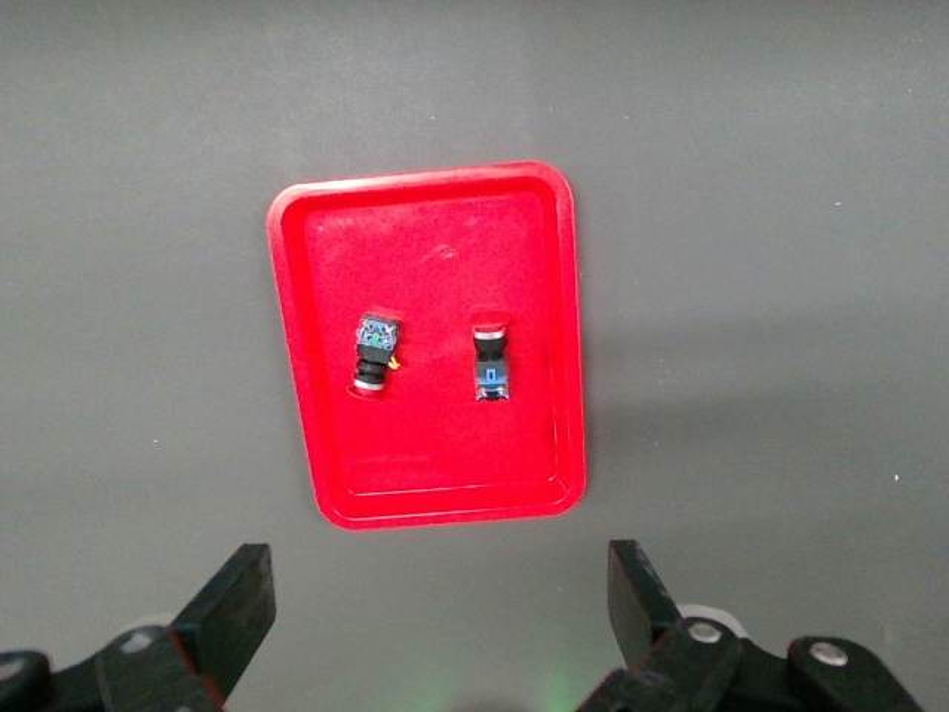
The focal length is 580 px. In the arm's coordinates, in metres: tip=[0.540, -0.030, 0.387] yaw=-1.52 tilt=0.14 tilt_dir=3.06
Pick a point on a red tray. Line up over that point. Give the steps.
Red tray: at (436, 251)
Where the gripper would land: (475, 339)
Offset right in the image: about -0.035 m
Offset up in the image: about 0.078 m
Image right, in the arm's axes = (cos(yaw), sin(yaw)) = (cos(-1.52), sin(-1.52)) = (0.051, -0.999)
Image up, in the arm's axes = (-sin(yaw), cos(yaw)) = (0.999, 0.051)
Move = offset right * image right + offset up * image up = -0.035 * (0.051, -0.999) + 0.078 * (0.999, 0.051) = (0.076, 0.039) m
Target = tip + move = (0.540, -0.030) + (0.076, 0.039) = (0.616, 0.009) m
Length of the move = sqrt(0.076^2 + 0.039^2) = 0.085 m
Lined up before the move (within 0.02 m)? 0.085 >= 0.02, so no
